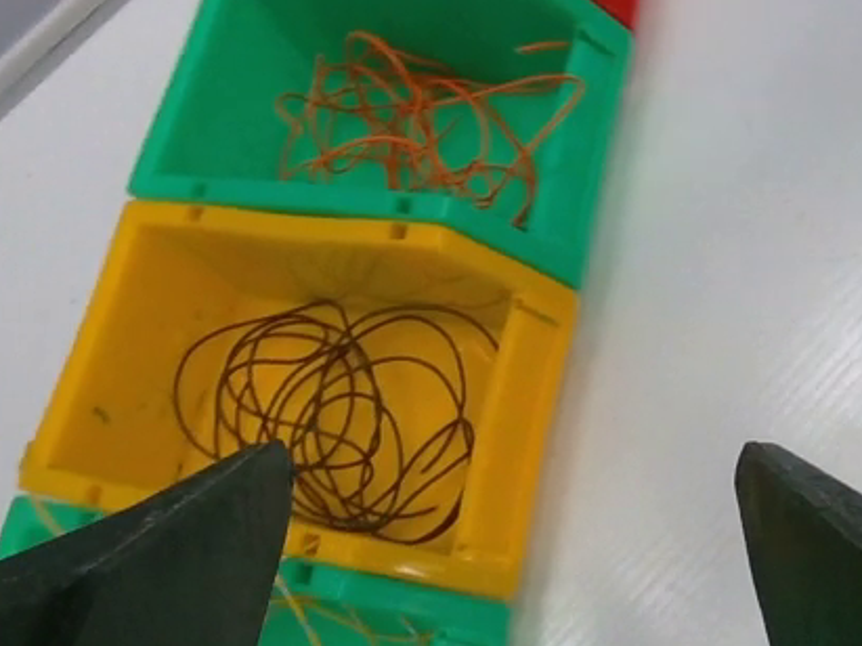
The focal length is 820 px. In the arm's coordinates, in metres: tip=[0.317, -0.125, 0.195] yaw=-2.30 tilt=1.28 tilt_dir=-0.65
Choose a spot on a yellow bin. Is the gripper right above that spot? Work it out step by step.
Yellow bin: at (191, 271)
Spot straight below the gripper: (650, 580)
Error right in the image ≈ -0.181 m
Error up in the image ≈ 0.127 m
Image right, in the arm's axes = (cos(yaw), sin(yaw)) = (cos(-2.30), sin(-2.30)) = (-0.666, -0.746)
Image up, in the arm's axes = (-sin(yaw), cos(yaw)) = (0.746, -0.666)
Move = error right * image right + error up * image up = -0.181 * (-0.666, -0.746) + 0.127 * (0.746, -0.666) = (0.215, 0.050) m
Target = tip + move = (0.317, -0.125) + (0.215, 0.050) = (0.532, -0.075) m
Length of the move = sqrt(0.215^2 + 0.050^2) = 0.221 m
Lined up (within 0.02 m)? 0.221 >= 0.02, so no
